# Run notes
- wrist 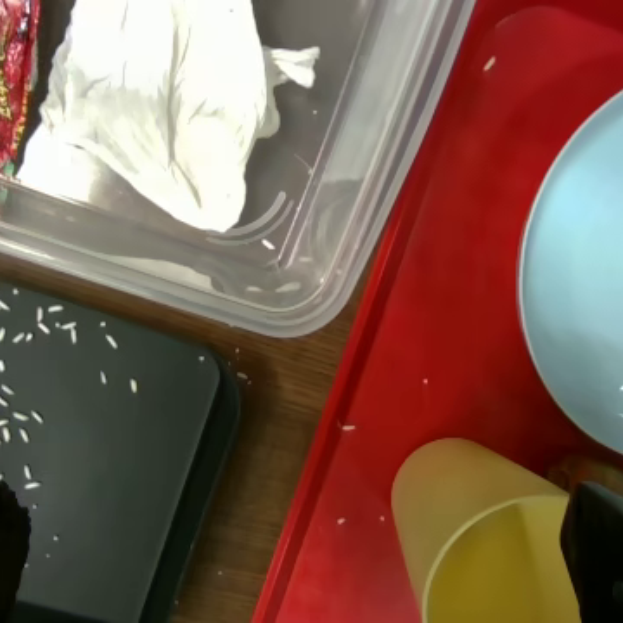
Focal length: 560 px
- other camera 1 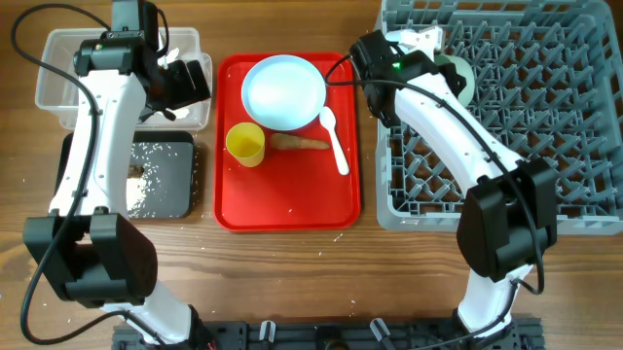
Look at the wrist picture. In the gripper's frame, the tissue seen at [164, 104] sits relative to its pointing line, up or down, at 4.9 centimeters up.
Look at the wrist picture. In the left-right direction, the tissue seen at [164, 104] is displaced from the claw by 5.1 centimeters left.
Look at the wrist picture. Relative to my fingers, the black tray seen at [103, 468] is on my left.
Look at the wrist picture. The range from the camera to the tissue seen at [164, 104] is 22.0 centimeters.
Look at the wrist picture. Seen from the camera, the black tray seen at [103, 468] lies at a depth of 26.1 centimeters.
